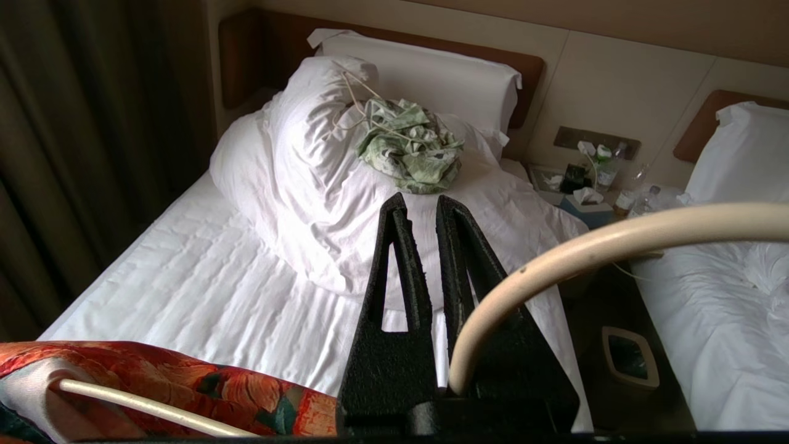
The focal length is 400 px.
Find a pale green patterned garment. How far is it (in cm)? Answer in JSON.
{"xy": [410, 147], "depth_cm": 94.9}
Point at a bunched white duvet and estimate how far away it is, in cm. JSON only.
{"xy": [307, 184], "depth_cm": 98.6}
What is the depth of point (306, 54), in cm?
153.9
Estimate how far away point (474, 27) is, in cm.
141.4
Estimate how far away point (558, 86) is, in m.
1.552
